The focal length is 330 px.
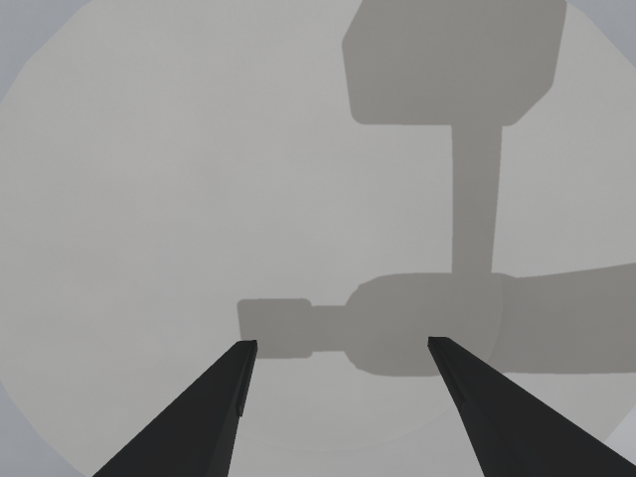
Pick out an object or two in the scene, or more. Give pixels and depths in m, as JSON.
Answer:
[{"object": "plate", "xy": [317, 223], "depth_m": 0.125}]

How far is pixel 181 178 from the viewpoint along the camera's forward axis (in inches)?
4.57

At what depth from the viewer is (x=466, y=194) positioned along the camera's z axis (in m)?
0.120

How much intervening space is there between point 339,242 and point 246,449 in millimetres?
120

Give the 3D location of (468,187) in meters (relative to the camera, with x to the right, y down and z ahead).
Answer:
(0.053, -0.018, 0.118)

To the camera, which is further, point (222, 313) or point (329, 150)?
point (222, 313)

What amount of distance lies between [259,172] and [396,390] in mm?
116

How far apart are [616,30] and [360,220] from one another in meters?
0.100

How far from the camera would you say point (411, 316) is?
140mm

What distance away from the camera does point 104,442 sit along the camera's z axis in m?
0.151

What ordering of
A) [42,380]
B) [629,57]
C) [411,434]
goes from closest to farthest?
[629,57]
[42,380]
[411,434]

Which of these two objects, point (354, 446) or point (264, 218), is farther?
point (354, 446)

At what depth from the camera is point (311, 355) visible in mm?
148

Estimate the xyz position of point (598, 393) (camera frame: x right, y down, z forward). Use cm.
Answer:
(11.7, 6.4, 13.9)

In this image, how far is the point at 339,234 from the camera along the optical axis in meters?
0.127

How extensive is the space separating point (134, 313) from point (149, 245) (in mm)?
32

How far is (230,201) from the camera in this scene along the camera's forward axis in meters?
0.122

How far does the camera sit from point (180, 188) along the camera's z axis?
0.118 meters
